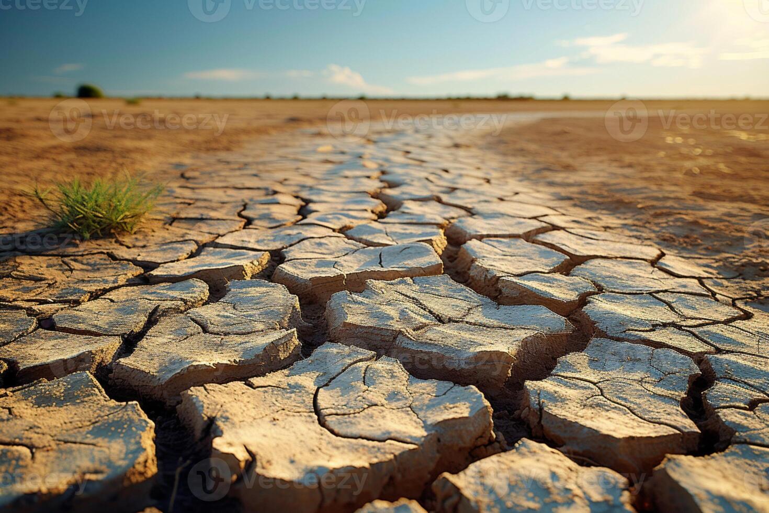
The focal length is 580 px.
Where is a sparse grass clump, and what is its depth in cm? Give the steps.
Location: (98, 205)
Endpoints: (45, 208), (155, 202)
Span in pixels = √((155 - 45)² + (208 - 202)²) = 110 px
Actual span ≈ 27.0 cm
Distance from the camera = focal length · actual span / span in pixels = 580 · 27.0 / 110 = 142.4 cm
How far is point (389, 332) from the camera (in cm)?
103.7
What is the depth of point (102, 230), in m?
1.409
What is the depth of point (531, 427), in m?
0.896
